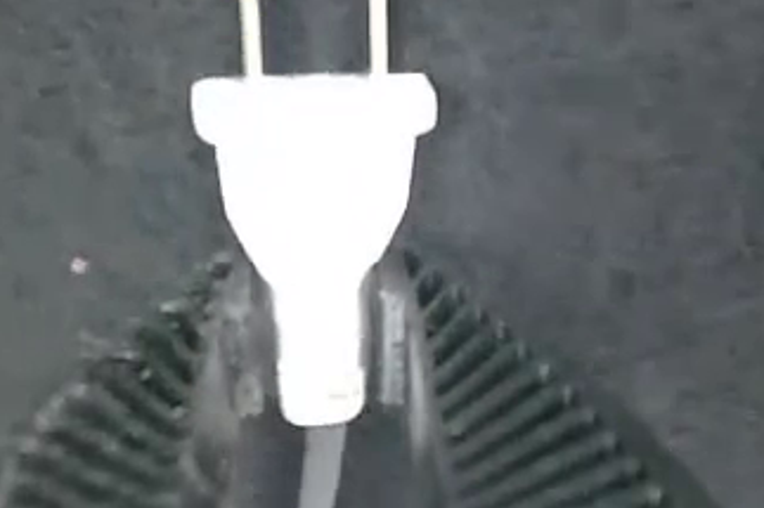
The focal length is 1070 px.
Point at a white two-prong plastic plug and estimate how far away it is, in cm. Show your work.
Position in the image: (313, 147)
Endpoints: (223, 203), (415, 144)
Span in pixels = √((415 − 223)² + (203 − 144)²) = 201 px
Actual span ≈ 2.1 cm
Depth = focal length × actual span ÷ span in pixels = 1070 × 2.1 ÷ 201 = 11.2 cm
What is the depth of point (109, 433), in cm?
9.4
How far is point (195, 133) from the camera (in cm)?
11.5
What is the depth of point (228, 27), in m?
0.110
